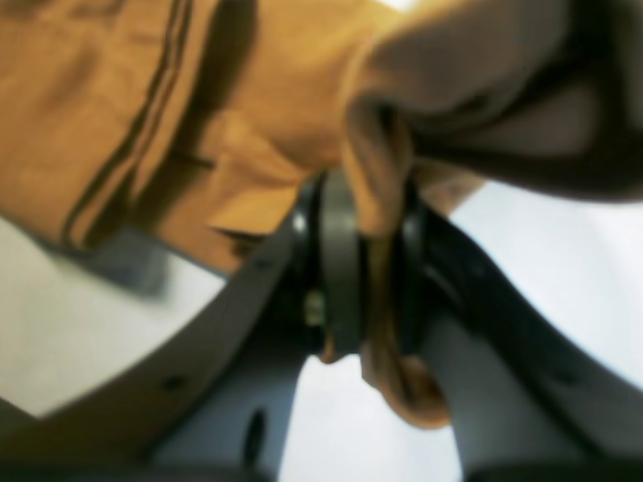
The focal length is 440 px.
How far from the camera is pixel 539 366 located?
58 mm

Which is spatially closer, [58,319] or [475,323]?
[475,323]

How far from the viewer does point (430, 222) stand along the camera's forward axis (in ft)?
0.304

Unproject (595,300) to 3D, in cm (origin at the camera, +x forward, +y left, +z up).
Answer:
(18.3, -12.2, -2.7)

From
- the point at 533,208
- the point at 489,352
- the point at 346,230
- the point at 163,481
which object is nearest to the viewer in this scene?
the point at 163,481

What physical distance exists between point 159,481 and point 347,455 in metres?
0.201

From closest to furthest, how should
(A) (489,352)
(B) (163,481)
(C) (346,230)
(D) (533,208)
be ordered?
(B) (163,481)
(A) (489,352)
(C) (346,230)
(D) (533,208)

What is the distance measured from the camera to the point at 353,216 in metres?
0.091

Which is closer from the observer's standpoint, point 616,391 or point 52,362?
point 616,391

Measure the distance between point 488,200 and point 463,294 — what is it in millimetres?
120

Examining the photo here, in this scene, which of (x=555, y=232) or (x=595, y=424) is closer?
(x=595, y=424)

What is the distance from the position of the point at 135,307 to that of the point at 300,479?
118 millimetres

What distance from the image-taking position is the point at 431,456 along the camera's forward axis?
0.213m

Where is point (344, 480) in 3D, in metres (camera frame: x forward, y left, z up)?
(0.223, -0.013, -0.120)

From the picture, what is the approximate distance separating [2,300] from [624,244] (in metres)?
0.296

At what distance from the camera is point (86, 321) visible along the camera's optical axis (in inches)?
9.15

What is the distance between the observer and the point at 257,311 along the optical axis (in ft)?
0.241

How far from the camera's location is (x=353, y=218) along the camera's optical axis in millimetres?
91

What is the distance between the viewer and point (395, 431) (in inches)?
8.38

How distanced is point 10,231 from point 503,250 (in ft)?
0.759

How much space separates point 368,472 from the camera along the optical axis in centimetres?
22.0

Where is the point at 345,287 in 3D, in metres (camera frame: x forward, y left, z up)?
(0.092, -0.005, -0.010)
